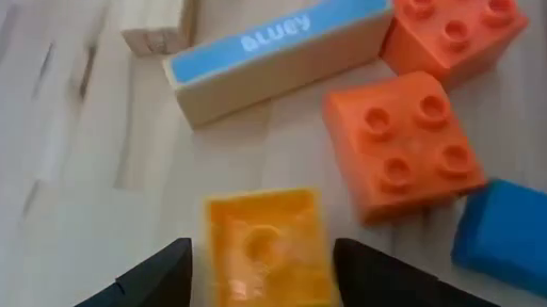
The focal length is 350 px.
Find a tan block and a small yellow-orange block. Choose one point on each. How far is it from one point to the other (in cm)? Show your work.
Tan block: at (276, 55), depth ≈ 11.0 cm
Small yellow-orange block: at (267, 248), depth ≈ 9.1 cm
Difference across the image ≈ 5.9 cm
Depth difference = 11.0 - 9.1 = 1.9 cm
Distance = sqrt(difference across the image^2 + depth difference^2) = sqrt(5.9^2 + 1.9^2) = 6.2 cm
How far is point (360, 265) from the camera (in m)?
0.09
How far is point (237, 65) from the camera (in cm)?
10.8
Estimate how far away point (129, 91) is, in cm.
13.8
